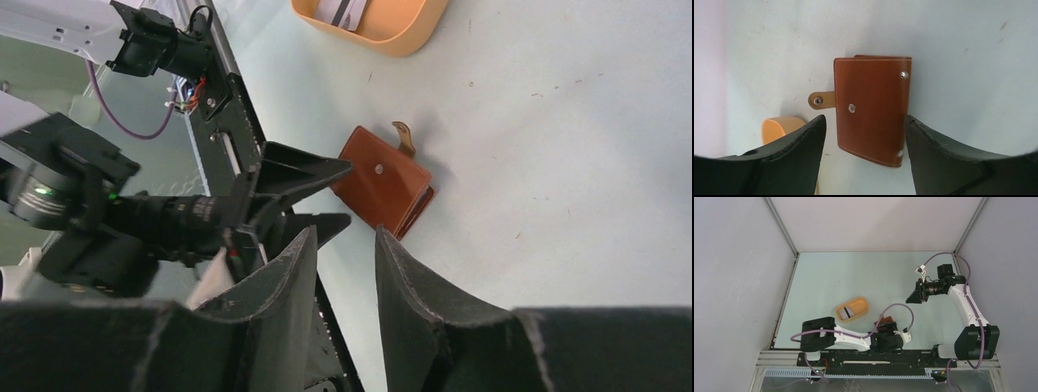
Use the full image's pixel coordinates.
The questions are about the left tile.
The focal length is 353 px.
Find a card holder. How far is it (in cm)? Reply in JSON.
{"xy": [382, 181], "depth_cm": 34.3}
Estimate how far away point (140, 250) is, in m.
0.265
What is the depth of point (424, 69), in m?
0.358
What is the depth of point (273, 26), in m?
0.500
